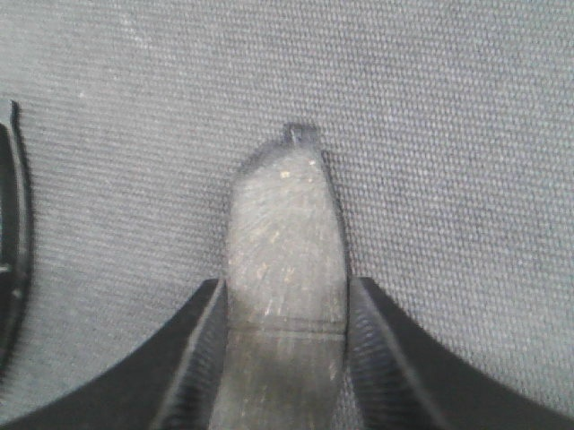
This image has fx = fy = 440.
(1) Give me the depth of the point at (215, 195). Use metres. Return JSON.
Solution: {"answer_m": 0.149}
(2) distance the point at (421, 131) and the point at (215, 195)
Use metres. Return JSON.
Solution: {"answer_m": 0.070}
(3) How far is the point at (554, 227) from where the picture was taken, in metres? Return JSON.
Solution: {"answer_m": 0.132}
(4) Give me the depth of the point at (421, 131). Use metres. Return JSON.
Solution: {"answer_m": 0.140}
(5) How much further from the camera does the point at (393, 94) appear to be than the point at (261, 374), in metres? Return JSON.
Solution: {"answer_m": 0.025}
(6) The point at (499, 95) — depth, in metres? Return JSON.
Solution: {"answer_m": 0.137}
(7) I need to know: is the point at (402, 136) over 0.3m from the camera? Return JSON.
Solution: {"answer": false}
